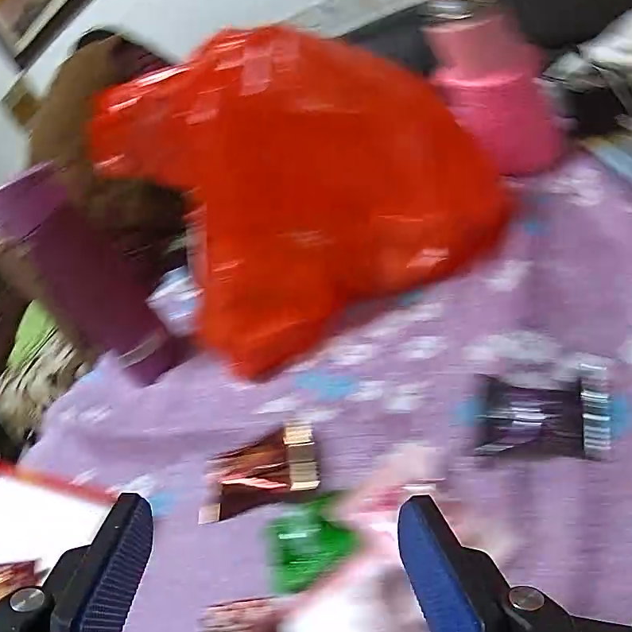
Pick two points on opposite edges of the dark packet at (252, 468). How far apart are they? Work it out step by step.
Real size ≈ 3.3 cm
Edges: (246, 446), (264, 503)
Apparent size = sqrt((264 - 246)^2 + (503 - 446)^2) = 60 px
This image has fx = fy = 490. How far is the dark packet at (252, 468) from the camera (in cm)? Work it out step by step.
Distance from the camera = focal length * real size / apparent size = 490 * 3.3 / 60 = 26.9 cm
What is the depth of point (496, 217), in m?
0.293
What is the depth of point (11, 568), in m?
0.286
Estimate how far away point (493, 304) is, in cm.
26.1
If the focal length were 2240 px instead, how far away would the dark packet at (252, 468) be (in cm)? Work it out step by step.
Distance from the camera = focal length * real size / apparent size = 2240 * 3.3 / 60 = 123.2 cm
